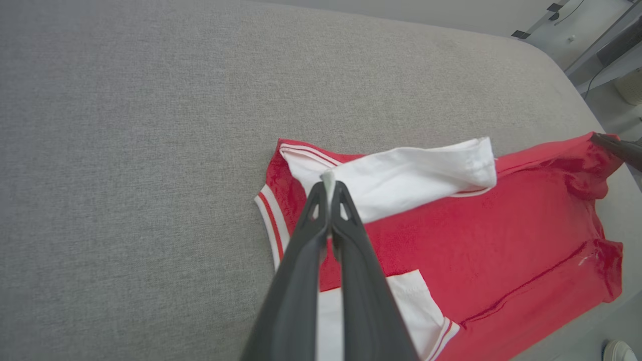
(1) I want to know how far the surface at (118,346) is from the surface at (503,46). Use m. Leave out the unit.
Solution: 0.675
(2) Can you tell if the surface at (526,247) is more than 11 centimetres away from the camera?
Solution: Yes
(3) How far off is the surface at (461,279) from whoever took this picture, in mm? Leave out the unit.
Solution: 227
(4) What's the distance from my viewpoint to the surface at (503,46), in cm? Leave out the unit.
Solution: 45.9
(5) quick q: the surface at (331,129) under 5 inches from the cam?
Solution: No
